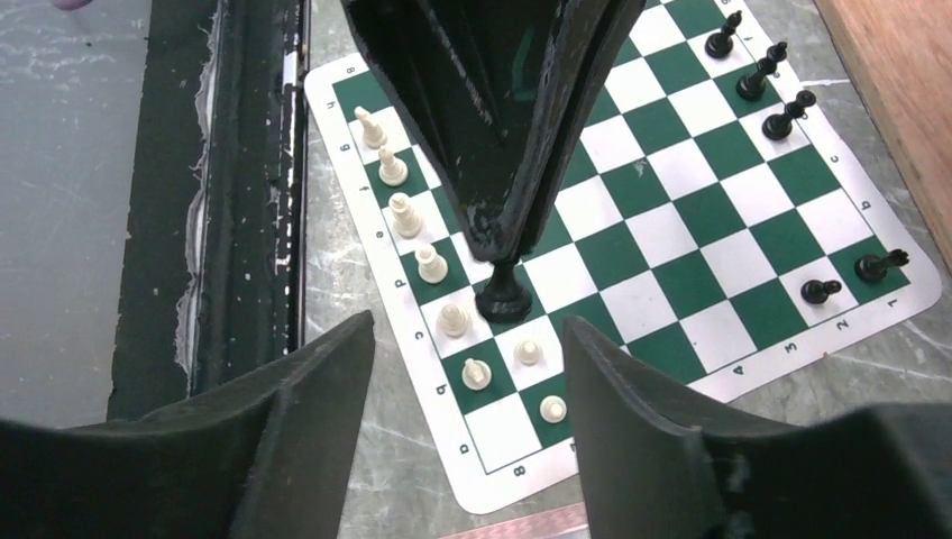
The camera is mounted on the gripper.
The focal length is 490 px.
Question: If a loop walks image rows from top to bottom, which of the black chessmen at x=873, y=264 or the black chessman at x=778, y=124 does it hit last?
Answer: the black chessmen

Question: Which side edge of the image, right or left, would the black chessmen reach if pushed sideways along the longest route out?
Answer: left

